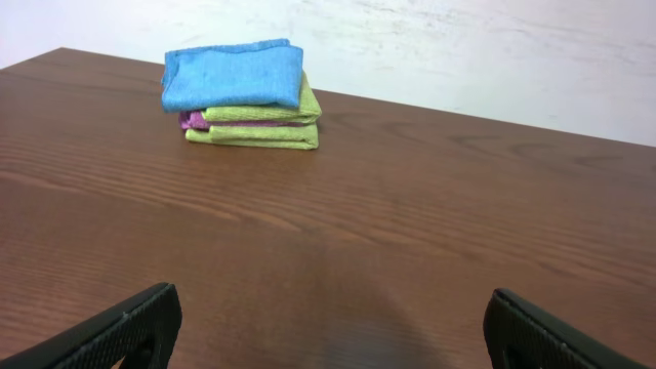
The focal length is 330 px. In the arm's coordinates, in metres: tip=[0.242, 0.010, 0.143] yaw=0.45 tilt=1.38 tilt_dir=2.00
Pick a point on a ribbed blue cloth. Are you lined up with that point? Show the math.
Ribbed blue cloth: at (249, 73)
Going straight down, the gripper lands: below the picture
Offset right in the picture: about -0.093 m
Offset up in the picture: about 0.350 m
Picture right, in the arm's axes = (cos(yaw), sin(yaw)) = (cos(0.45), sin(0.45)) = (0.900, 0.435)
Picture up, in the arm's axes = (-sin(yaw), cos(yaw)) = (-0.435, 0.900)
Move = offset right * picture right + offset up * picture up = -0.093 * (0.900, 0.435) + 0.350 * (-0.435, 0.900) = (-0.236, 0.275) m
Goal = tip + move = (0.242, 0.010) + (-0.236, 0.275) = (0.006, 0.285) m
Distance to move = sqrt((-0.236)^2 + 0.275^2) = 0.362 m
Lined up (within 0.02 m)? 0.362 >= 0.02, so no
